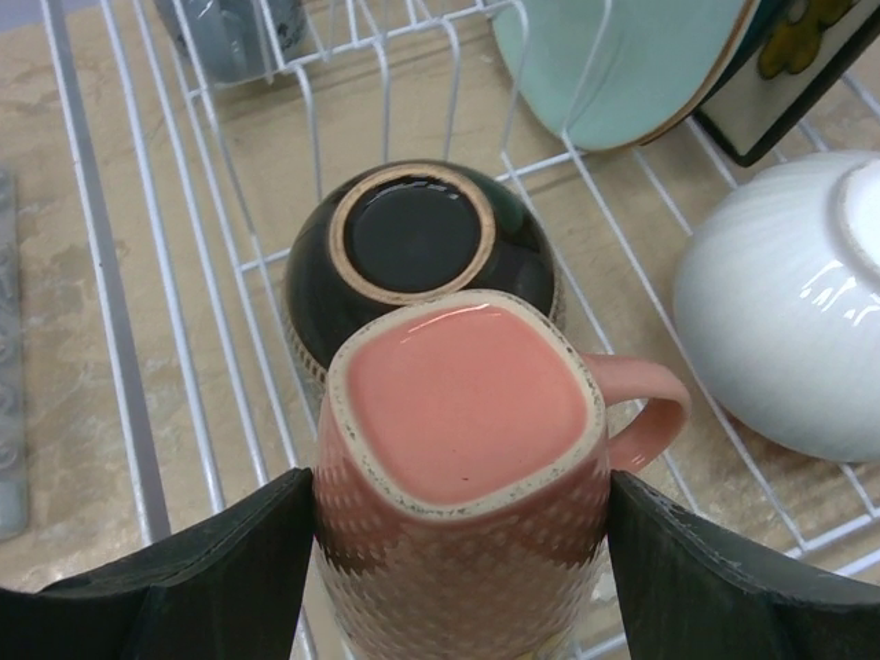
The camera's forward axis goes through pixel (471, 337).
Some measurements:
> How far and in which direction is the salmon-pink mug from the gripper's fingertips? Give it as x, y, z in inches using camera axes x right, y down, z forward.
[0.1, -0.6, -1.4]
